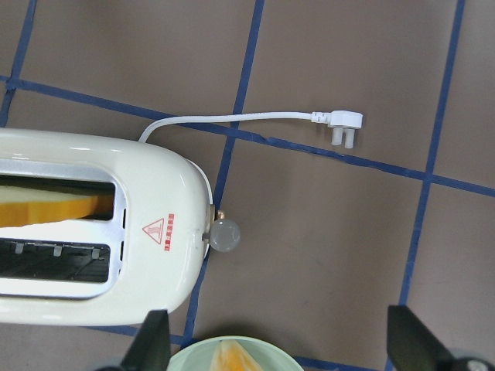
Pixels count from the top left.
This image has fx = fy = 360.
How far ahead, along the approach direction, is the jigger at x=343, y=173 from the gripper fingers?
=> jigger not visible
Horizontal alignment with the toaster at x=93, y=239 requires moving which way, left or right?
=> left
